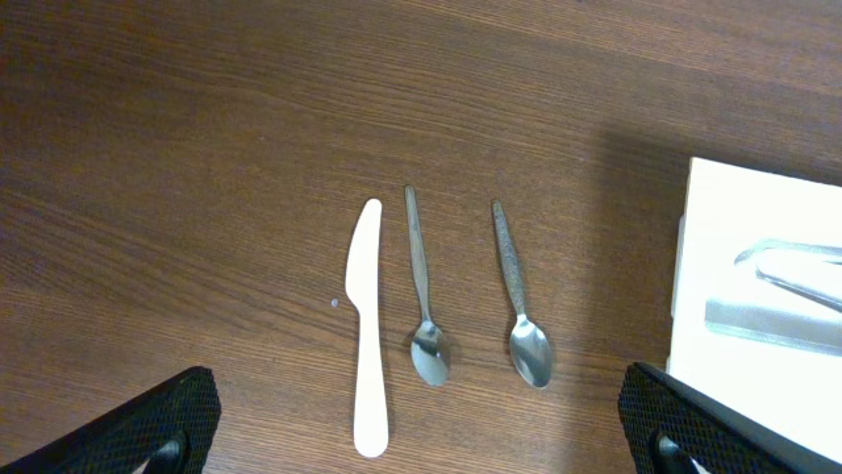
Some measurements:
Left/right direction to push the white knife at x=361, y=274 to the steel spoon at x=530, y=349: right.
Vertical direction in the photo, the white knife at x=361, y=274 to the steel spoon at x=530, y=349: down.
